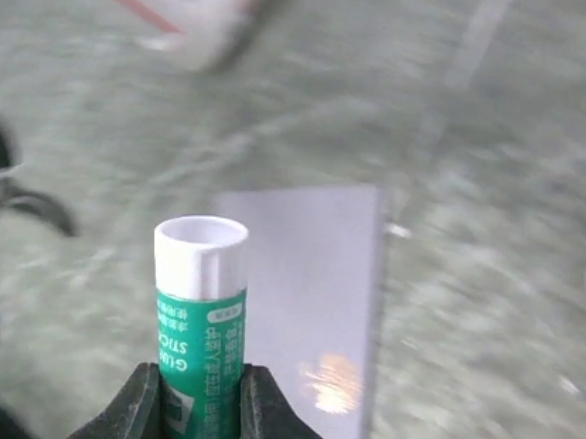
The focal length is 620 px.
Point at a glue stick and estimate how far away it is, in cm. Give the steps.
Position in the image: (198, 241)
Edges: (162, 374), (241, 374)
Size in the image = 241 - 162 = 79 px
Real size ≈ 1.6 cm
Distance = focal length · real size / size in the image = 620 · 1.6 / 79 = 12.6 cm
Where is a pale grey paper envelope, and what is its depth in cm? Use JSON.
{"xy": [316, 227], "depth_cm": 35.4}
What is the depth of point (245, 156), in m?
0.386
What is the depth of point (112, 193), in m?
0.447
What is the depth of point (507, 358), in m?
0.294
